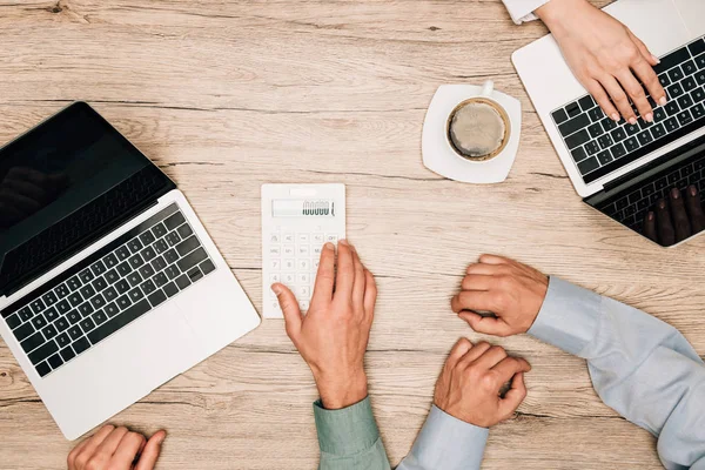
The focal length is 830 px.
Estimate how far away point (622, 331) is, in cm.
107.3
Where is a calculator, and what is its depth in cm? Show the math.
Position in the image: (297, 237)
Endpoints: (272, 317), (314, 185)
Span in pixels = sqrt((314 - 272)^2 + (317 - 185)^2) = 139 px
True span: about 18.3 cm
Depth = focal length * true span / span in pixels = 830 * 18.3 / 139 = 109.3 cm
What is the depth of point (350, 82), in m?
1.10
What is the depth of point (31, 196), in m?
1.01
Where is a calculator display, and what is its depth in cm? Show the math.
Position in the image: (302, 208)
Endpoints: (272, 208), (334, 208)
Span in pixels = 334 - 272 = 62 px
True span: about 8.2 cm
Depth = focal length * true span / span in pixels = 830 * 8.2 / 62 = 109.8 cm
